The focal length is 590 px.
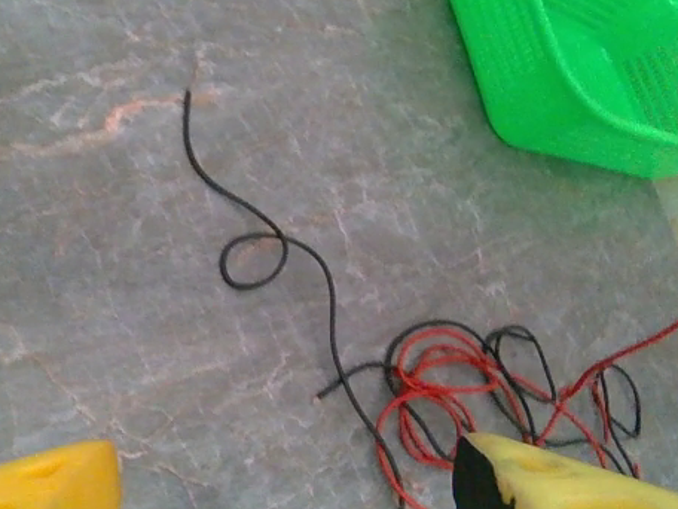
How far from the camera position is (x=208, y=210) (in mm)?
337

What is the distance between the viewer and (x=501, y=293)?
1.562ft

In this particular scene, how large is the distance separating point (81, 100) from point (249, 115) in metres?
0.11

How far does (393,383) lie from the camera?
369 millimetres

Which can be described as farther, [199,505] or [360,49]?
[360,49]

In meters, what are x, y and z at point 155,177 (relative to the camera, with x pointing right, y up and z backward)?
(-0.104, 0.044, -0.323)

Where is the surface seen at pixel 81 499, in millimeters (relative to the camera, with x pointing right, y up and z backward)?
(-35, -34, -77)

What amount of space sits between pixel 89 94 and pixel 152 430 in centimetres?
18.8

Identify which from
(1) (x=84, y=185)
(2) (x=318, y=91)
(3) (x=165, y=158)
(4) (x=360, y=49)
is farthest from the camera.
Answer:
(4) (x=360, y=49)

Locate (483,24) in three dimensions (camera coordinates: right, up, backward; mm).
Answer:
(131, 210, -547)

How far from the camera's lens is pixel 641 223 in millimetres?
676

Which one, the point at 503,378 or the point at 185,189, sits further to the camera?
the point at 503,378

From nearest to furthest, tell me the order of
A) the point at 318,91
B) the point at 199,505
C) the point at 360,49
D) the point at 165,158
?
the point at 199,505 → the point at 165,158 → the point at 318,91 → the point at 360,49

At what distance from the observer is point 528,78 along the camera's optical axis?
500mm

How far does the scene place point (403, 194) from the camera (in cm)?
44.8

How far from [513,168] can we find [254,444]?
0.37m

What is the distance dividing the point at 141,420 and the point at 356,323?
0.15 meters

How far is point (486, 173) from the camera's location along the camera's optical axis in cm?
52.9

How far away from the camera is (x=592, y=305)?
21.66 inches

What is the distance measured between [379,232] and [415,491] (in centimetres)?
17.0

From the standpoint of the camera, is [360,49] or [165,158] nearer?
[165,158]

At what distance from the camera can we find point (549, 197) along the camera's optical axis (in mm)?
577

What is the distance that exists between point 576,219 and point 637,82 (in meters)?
0.29
